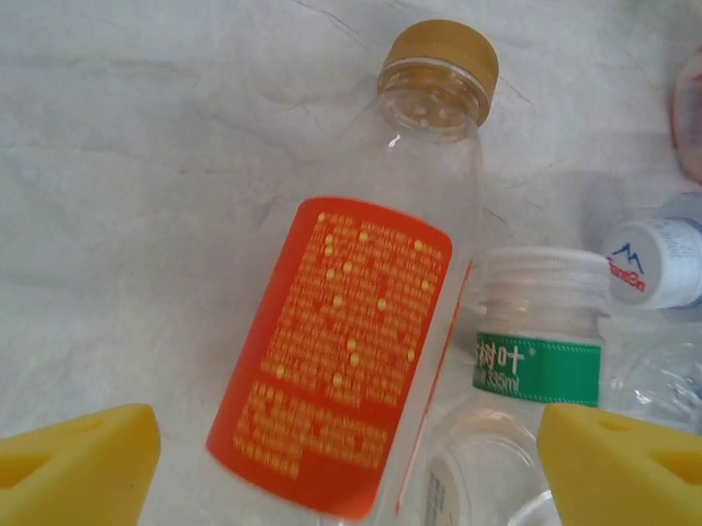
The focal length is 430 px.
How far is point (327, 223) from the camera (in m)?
0.12
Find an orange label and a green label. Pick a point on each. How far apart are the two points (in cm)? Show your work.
Orange label: at (310, 411), depth ≈ 10.2 cm
Green label: at (544, 372), depth ≈ 12.6 cm
Difference in the image plane ≈ 6.7 cm
Depth difference = 12.6 - 10.2 = 2.4 cm
Straight-line distance = √(difference in the image plane² + depth difference²) = √(6.7² + 2.4²) = 7.1 cm
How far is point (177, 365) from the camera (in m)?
0.16
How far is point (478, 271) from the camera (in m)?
0.17
